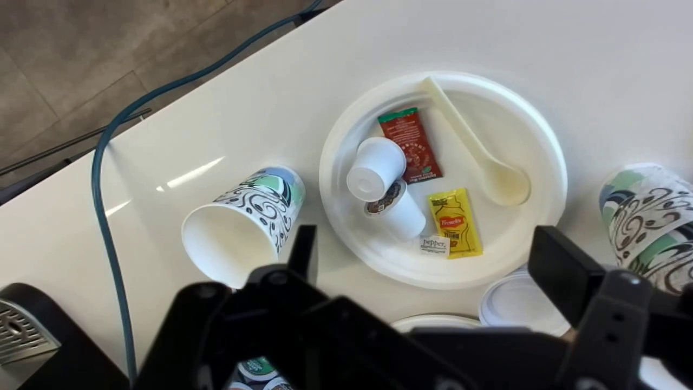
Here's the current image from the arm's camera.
- the yellow packet seen at x=456, y=223 grasp width: 3.7 centimetres.
- nearer the camera, the spoon seen at x=479, y=149 or the pepper sachet seen at x=433, y=245: The spoon.
- estimated depth of the white plate seen at x=509, y=124: 34.1 centimetres.
